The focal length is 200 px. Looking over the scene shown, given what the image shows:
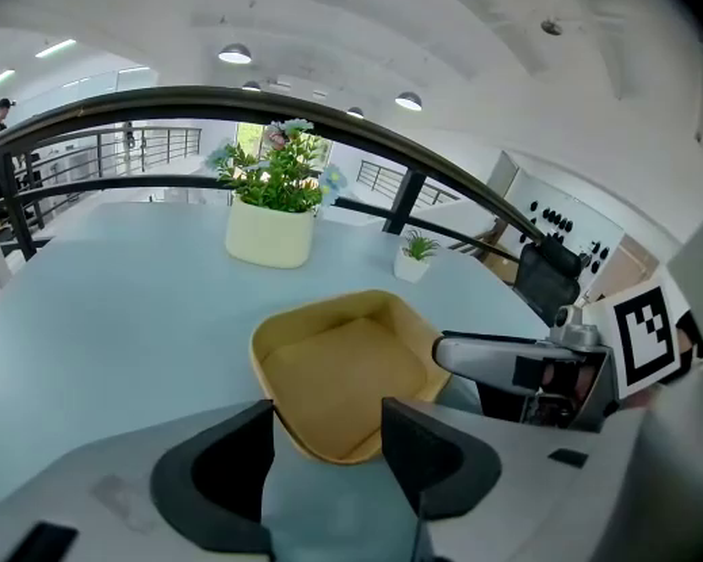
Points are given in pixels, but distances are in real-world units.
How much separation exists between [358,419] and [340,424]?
13 millimetres

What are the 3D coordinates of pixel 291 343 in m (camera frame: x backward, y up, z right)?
(-0.158, -0.051, -0.048)

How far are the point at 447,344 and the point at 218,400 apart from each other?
0.567 feet

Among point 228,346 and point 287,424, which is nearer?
point 287,424

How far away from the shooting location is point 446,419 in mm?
63

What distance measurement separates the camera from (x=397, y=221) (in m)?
0.698

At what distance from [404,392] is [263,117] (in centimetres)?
57.8

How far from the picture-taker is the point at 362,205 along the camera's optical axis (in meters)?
0.635

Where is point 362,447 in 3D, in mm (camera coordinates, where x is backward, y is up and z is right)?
(-112, -110, 10)

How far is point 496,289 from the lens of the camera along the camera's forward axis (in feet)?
1.830

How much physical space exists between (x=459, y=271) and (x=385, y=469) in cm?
52.8

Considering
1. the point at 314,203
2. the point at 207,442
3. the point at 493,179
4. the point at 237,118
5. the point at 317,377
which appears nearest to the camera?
the point at 207,442

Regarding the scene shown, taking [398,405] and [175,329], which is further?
[175,329]

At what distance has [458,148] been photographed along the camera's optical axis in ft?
12.549

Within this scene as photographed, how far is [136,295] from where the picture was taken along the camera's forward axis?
148 mm

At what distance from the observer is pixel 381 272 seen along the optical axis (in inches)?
14.12

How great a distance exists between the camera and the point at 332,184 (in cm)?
22.5

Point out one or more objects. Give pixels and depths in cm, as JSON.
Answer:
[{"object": "yellow container", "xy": [344, 369], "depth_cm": 15.4}]
